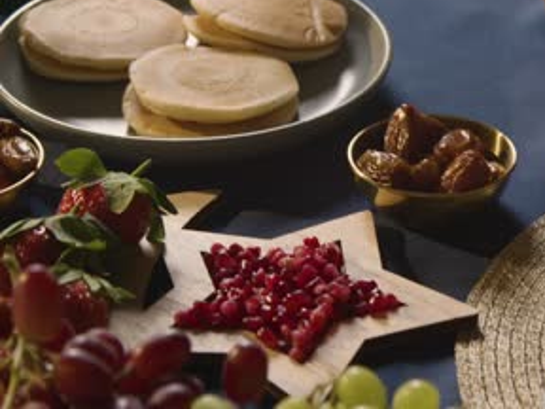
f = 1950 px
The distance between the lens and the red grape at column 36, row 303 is 695 millimeters.
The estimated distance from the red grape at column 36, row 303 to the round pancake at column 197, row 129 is 314 millimeters.
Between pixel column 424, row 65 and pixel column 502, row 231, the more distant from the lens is pixel column 424, row 65.
